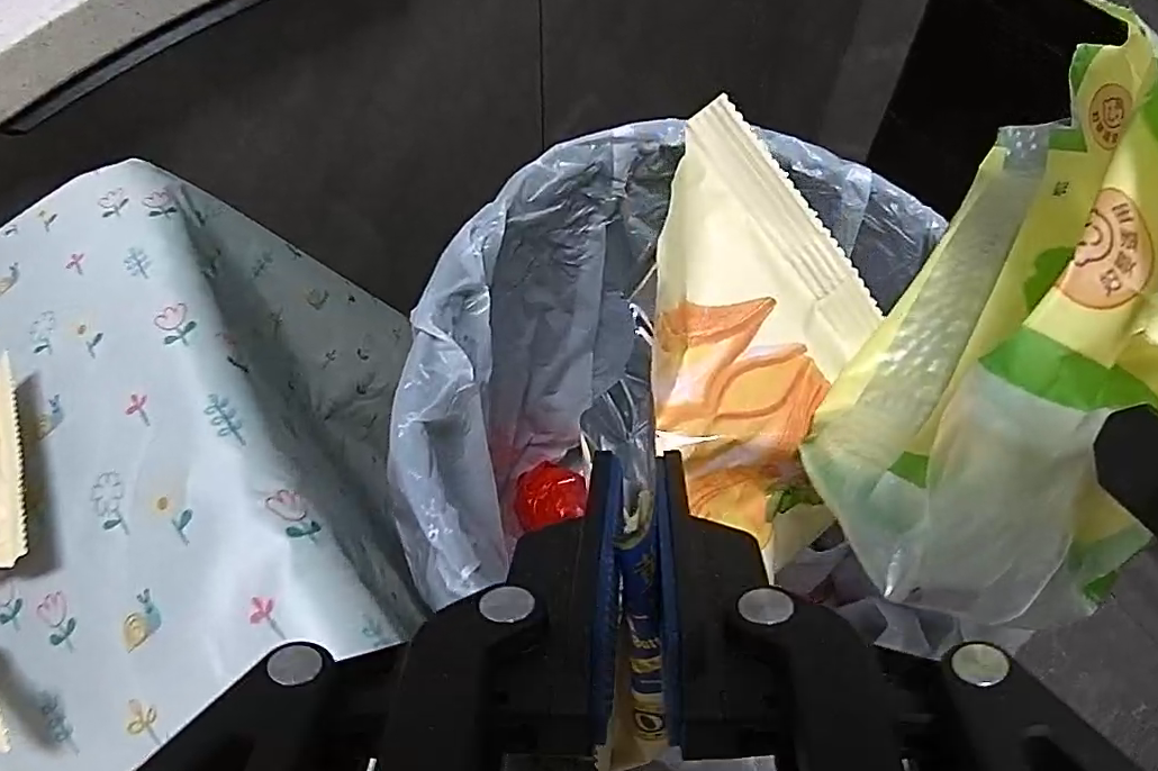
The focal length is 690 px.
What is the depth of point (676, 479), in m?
0.11
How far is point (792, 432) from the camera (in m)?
0.14
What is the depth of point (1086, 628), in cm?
85.3
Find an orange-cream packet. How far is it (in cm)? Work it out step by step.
Position in the image: (768, 308)
Endpoints: (656, 312), (849, 358)
Size in pixels = √((849 - 656)² + (358 - 312)²) = 198 px
Real size ≈ 4.3 cm
Depth = focal length × real size / size in pixels = 690 × 4.3 / 198 = 15.0 cm
